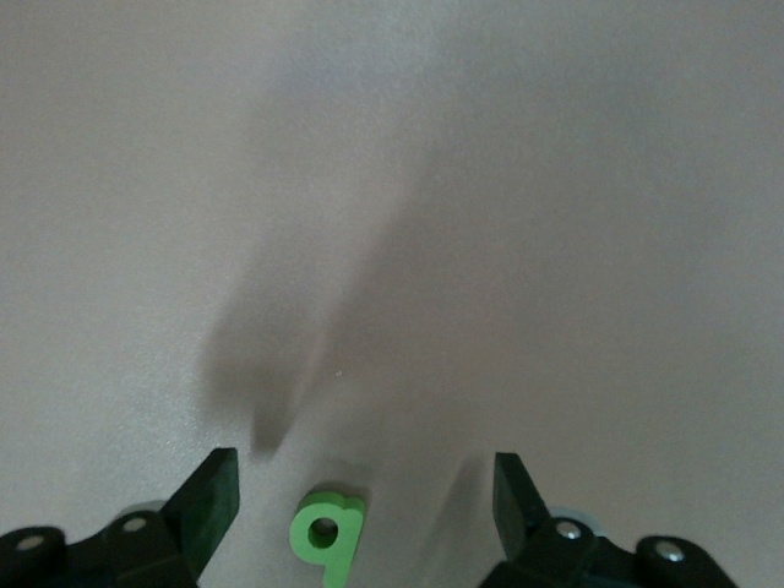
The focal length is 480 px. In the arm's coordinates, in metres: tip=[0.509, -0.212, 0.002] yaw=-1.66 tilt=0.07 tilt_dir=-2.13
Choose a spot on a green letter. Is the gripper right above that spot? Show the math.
Green letter: at (325, 535)
Spot straight below the gripper: (366, 468)
Offset right in the image ~ -0.015 m
Offset up in the image ~ -0.023 m
Image right, in the arm's axes = (cos(yaw), sin(yaw)) = (cos(-1.66), sin(-1.66)) = (-0.089, -0.996)
Image up, in the arm's axes = (-sin(yaw), cos(yaw)) = (0.996, -0.089)
Move = offset right * image right + offset up * image up = -0.015 * (-0.089, -0.996) + (-0.023) * (0.996, -0.089) = (-0.022, 0.017) m
New position = tip + move = (0.509, -0.212) + (-0.022, 0.017) = (0.487, -0.195) m
Distance to move = sqrt((-0.022)**2 + 0.017**2) = 0.028 m
Lined up (within 0.02 m)? 0.028 >= 0.02, so no
